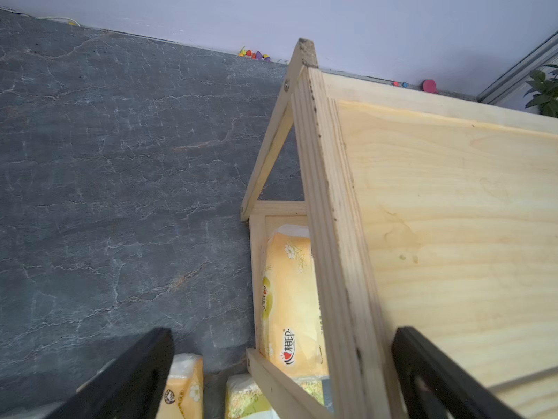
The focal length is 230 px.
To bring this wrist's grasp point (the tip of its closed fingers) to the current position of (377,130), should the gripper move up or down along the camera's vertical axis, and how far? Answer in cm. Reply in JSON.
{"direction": "up", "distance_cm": 9.2}

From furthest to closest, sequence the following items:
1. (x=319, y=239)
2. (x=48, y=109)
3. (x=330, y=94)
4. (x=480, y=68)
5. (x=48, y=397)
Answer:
(x=480, y=68), (x=48, y=109), (x=48, y=397), (x=330, y=94), (x=319, y=239)

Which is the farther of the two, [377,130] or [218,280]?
[218,280]

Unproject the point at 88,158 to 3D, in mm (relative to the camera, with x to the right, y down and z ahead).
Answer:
(-238, -60, 291)

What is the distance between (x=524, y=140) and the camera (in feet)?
0.587

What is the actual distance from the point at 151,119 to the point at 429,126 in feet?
1.109

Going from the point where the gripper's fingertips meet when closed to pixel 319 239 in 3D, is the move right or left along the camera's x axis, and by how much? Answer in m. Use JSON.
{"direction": "right", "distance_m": 0.018}

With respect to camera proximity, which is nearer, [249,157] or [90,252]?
[90,252]

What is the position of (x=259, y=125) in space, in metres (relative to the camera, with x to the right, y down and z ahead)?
(-0.030, -0.128, 0.379)

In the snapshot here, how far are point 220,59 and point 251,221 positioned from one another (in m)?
0.283

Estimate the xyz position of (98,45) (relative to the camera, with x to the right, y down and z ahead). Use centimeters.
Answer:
(-27.0, -23.0, 34.8)

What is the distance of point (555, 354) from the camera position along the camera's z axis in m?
0.117

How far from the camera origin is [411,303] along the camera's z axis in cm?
9.9

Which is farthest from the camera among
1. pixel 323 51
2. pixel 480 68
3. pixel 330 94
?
pixel 480 68

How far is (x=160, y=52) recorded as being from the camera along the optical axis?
374 mm

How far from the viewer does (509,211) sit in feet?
0.482

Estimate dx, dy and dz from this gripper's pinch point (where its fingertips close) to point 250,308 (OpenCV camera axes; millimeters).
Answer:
(-34, 62, 189)

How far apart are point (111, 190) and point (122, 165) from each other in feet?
0.113

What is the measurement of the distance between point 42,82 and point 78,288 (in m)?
0.263

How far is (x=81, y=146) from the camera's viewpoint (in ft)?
0.963

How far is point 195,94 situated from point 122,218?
0.207 m

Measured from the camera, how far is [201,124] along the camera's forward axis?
1.149ft

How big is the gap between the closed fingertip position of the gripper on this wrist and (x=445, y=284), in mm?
82

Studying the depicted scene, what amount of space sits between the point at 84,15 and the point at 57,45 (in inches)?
2.68

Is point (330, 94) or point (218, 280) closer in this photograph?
point (330, 94)

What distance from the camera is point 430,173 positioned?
139 mm

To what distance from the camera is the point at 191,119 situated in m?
0.349
